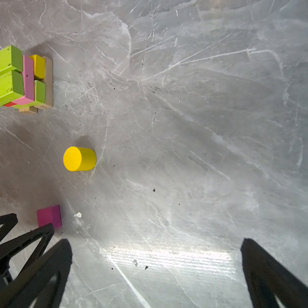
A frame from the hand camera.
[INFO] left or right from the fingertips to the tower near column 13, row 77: Left
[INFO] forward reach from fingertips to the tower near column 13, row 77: 0.187 m
